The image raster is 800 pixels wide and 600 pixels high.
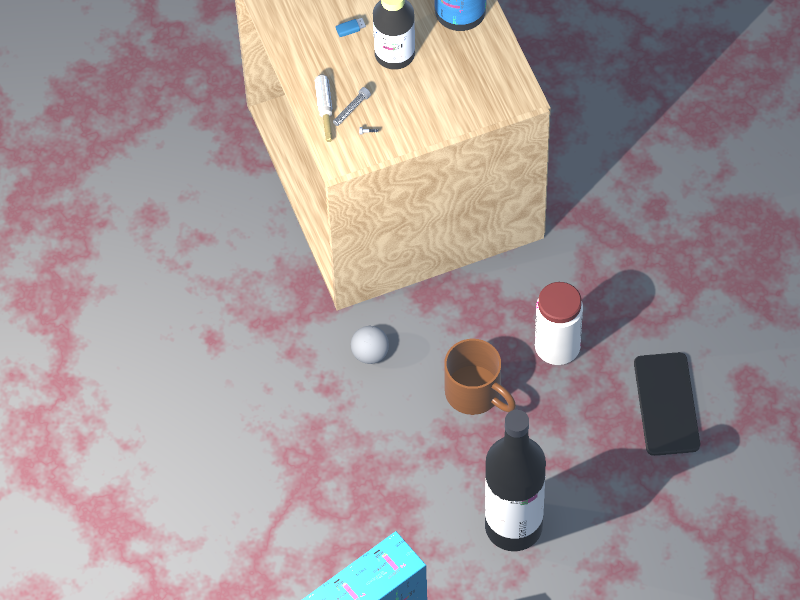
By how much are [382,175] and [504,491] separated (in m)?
0.436

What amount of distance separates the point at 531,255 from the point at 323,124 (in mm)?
423

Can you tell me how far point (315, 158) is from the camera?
12.998ft

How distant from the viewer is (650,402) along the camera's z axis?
4133mm

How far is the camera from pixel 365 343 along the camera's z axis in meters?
4.139

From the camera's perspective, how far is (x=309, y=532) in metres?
4.058

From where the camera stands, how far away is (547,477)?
4.091 metres

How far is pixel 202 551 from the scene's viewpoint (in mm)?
4048

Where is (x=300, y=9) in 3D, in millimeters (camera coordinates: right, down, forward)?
(-131, -383, 4076)

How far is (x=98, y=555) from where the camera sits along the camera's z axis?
159.36 inches

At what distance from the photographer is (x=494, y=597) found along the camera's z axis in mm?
4008

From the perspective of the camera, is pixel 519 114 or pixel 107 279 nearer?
pixel 519 114

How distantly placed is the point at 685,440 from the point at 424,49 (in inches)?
24.56

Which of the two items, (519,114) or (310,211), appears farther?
(310,211)

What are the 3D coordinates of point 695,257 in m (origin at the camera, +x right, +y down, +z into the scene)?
(0.407, -0.058, 4.251)

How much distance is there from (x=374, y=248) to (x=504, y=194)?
0.188m

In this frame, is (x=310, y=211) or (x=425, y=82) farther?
(x=310, y=211)

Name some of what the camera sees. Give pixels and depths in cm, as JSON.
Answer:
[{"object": "phone", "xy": [666, 404], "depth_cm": 413.1}, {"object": "ball", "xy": [369, 344], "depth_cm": 413.9}]
